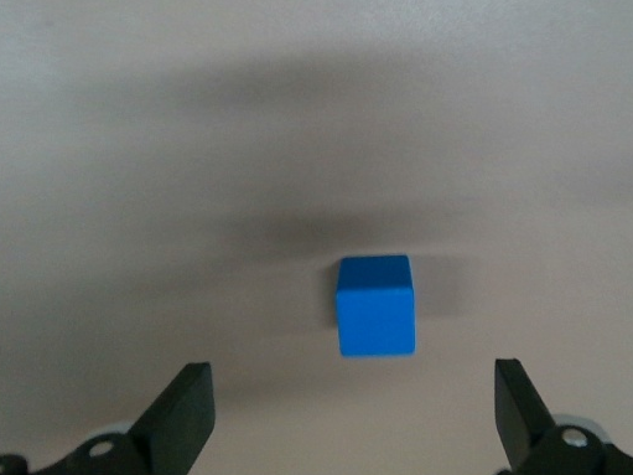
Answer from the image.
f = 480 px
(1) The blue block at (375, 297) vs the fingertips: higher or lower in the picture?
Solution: The blue block at (375, 297) is higher in the picture.
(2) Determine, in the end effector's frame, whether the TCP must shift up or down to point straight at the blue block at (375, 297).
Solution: Go down.
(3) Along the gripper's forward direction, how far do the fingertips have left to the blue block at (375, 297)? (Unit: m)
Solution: 0.135 m in the pointing direction.
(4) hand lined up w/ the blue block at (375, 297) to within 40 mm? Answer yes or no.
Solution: Yes.
